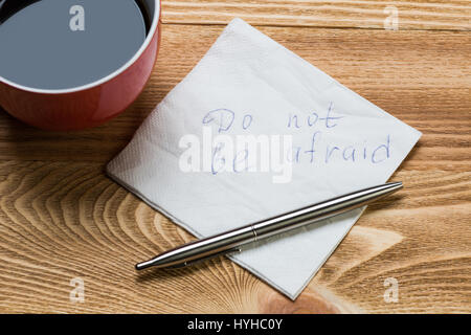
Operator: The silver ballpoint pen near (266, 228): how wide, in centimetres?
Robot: 0.9 cm
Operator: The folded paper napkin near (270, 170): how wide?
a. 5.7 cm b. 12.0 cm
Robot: b
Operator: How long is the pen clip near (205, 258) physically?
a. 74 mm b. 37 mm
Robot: b
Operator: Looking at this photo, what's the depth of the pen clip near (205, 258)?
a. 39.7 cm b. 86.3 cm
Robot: a
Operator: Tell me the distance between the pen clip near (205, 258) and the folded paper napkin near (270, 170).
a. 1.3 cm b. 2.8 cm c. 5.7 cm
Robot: c
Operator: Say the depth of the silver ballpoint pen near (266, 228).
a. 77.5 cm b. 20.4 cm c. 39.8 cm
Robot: c
